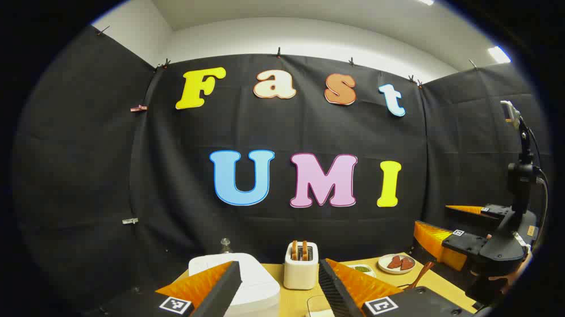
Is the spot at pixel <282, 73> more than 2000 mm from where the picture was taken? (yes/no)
No.
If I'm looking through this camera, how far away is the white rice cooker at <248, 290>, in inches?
Roughly 13.2 in.
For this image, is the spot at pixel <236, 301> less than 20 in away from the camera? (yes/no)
Yes.
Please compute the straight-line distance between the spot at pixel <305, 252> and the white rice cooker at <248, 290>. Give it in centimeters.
Roughly 30.7 cm.
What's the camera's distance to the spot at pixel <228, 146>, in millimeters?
Roughly 900 mm.
